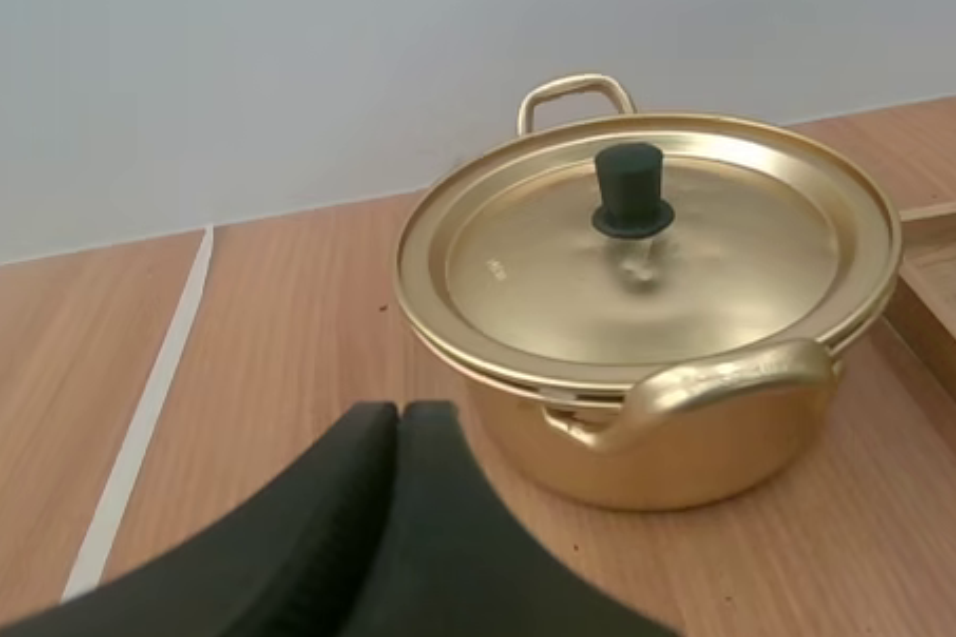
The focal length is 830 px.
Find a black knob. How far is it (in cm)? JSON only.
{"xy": [632, 214], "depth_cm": 27.6}
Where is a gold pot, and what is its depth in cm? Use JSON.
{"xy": [644, 287], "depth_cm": 25.7}
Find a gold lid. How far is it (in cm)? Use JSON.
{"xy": [781, 241], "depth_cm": 27.1}
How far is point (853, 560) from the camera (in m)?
0.249
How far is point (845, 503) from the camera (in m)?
0.268
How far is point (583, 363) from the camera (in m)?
0.233
